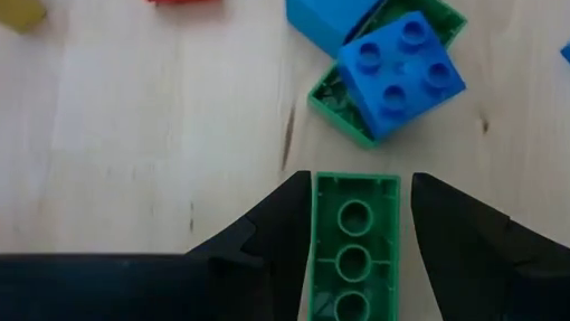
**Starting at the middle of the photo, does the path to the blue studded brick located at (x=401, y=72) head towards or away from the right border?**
Towards.

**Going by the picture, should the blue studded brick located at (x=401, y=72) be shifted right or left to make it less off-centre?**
Left.

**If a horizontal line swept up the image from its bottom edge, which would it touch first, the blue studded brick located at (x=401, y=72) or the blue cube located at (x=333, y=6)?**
The blue studded brick.

